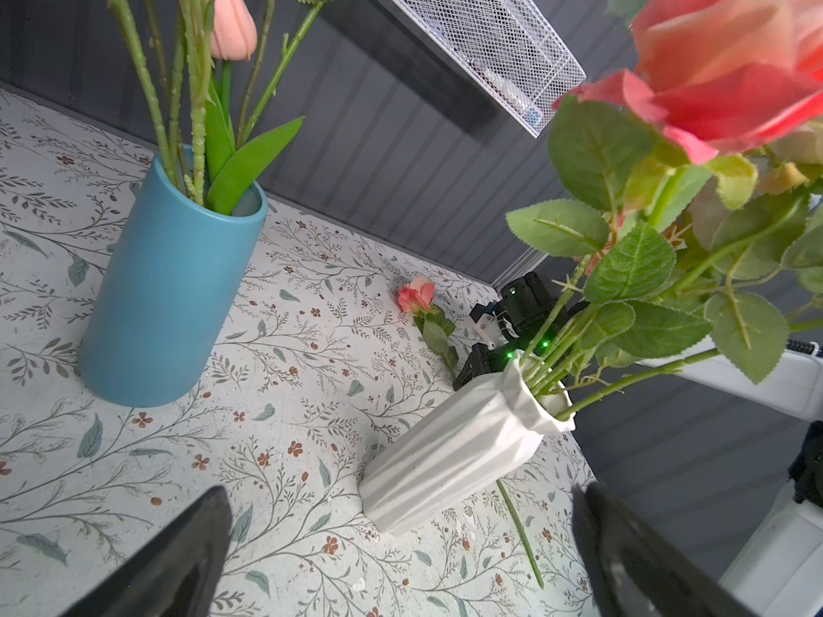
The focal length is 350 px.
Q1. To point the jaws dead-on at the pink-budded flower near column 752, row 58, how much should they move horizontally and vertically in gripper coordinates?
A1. right 10.9cm, up 10.2cm

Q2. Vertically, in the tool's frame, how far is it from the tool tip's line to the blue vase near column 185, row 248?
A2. up 1.5cm

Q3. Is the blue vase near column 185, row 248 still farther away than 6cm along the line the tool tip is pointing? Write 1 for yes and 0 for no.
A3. 1

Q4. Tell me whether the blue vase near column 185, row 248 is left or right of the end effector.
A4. left

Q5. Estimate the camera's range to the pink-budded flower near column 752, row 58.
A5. 10.9cm

